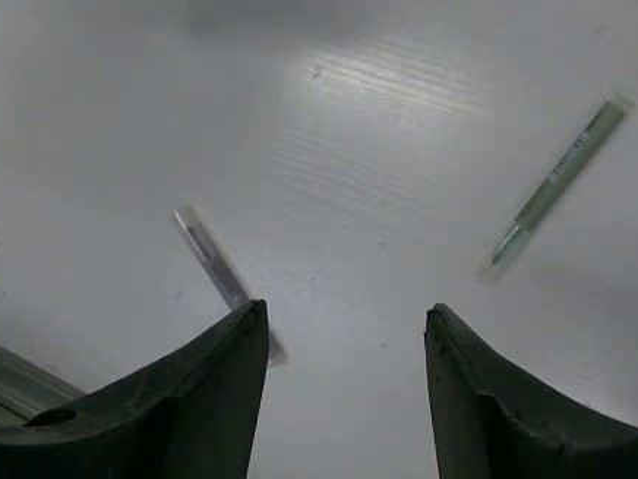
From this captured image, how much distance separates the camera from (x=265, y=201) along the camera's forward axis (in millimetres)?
362

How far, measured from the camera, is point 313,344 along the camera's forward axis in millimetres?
367

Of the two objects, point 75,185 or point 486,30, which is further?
point 75,185

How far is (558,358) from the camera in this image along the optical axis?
1.015 ft

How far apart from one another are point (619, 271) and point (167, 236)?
28.0 cm

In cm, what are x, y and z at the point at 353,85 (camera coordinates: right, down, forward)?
(2.0, -8.8, 32.8)

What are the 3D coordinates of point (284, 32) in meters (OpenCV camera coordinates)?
(-0.020, -0.121, 0.338)

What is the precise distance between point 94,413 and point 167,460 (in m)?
0.012

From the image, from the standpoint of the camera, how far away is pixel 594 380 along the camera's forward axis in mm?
304

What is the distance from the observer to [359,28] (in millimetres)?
321

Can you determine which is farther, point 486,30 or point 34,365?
point 34,365

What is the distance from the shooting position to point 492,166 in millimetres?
306

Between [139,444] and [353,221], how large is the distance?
278 mm

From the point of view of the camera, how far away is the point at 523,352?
0.317 meters

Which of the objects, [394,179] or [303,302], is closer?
[394,179]

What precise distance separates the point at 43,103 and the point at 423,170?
27.4cm

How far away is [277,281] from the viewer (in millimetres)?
369

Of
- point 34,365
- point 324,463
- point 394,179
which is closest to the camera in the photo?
point 394,179

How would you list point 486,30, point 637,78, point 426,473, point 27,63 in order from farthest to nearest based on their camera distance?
point 27,63 → point 426,473 → point 486,30 → point 637,78

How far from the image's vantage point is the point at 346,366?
361mm

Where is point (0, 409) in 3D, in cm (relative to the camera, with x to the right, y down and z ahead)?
(-25.8, 13.8, 48.6)

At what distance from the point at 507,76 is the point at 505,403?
0.828 ft

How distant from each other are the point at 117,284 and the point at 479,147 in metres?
0.267
